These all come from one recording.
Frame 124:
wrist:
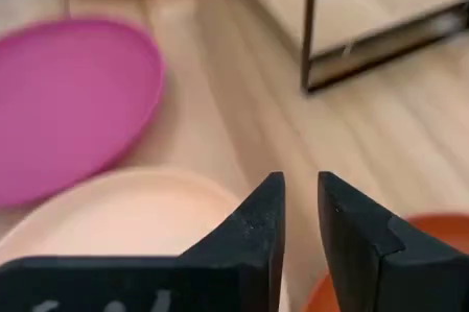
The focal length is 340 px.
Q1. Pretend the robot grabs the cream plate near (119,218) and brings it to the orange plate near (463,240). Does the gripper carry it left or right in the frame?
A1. right

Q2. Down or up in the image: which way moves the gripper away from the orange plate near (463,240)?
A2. up

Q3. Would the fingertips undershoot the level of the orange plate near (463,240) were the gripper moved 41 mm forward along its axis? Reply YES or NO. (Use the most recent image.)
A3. YES

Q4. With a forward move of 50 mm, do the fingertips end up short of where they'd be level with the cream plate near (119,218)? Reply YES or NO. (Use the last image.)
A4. YES

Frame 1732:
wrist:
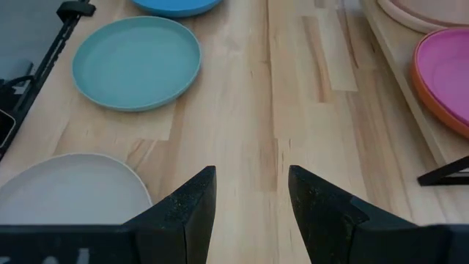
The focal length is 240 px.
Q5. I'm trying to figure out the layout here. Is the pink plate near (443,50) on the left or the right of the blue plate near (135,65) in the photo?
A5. right

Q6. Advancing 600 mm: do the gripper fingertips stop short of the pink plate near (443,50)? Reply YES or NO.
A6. NO

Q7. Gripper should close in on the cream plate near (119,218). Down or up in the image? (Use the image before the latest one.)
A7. down

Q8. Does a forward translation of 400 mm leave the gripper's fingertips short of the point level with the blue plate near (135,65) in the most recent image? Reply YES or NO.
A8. NO

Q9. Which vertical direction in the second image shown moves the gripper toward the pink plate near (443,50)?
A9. up

